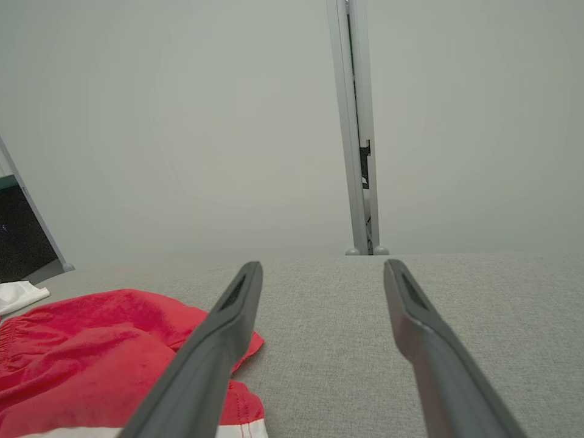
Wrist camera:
How far does the camera sit from the spot at [210, 128]?
approximately 0.748 m
Compute the depth of the spot at [107, 411] in camera coordinates.
approximately 0.206 m
How far apart, point to point, are the spot at [300, 53] and the spot at [385, 396]?
approximately 0.642 m
how far away is the spot at [456, 292] from the camera in this shot
approximately 0.314 m
Please compute the straight-line distance between the spot at [506, 24] and the spot at [210, 128].
approximately 0.637 m
What depth would a depth sensor at the camera report for the spot at [99, 195]?
approximately 0.909 m
